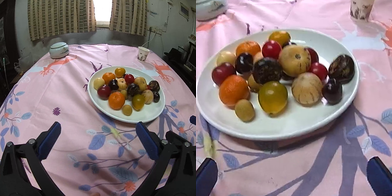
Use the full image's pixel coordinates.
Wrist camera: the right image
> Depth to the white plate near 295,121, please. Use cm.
The camera is 23.2 centimeters from the white plate near 295,121.
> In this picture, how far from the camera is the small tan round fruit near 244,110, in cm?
Maybe 22.7 centimeters.
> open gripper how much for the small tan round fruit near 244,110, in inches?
That'd be about 1.0 inches.
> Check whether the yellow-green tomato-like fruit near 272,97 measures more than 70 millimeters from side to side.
No.
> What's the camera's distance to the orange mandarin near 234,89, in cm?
About 23.6 centimeters from the camera.
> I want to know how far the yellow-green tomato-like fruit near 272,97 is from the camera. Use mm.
226 millimeters, roughly.
